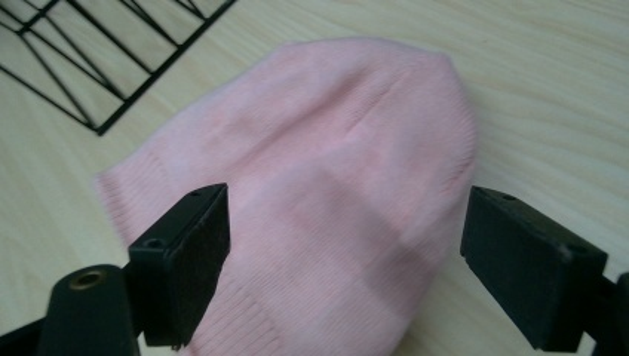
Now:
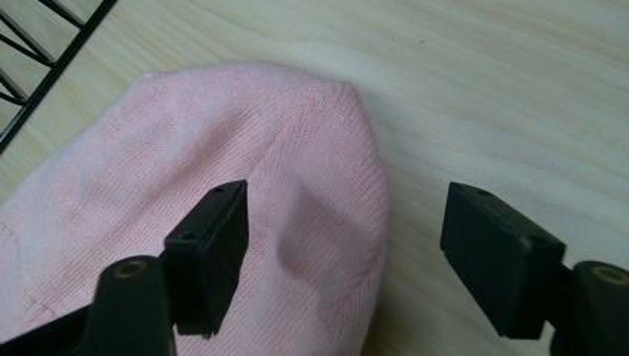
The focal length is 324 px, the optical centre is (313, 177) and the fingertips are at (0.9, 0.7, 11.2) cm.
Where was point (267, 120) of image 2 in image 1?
[386, 74]
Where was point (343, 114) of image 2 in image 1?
[442, 73]
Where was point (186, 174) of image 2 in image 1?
[314, 113]
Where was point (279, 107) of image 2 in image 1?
[396, 66]
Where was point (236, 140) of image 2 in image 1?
[359, 89]
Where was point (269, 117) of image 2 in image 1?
[387, 72]
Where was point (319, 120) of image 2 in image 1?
[425, 75]
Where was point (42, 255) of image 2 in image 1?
[188, 171]
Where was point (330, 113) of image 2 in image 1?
[433, 71]
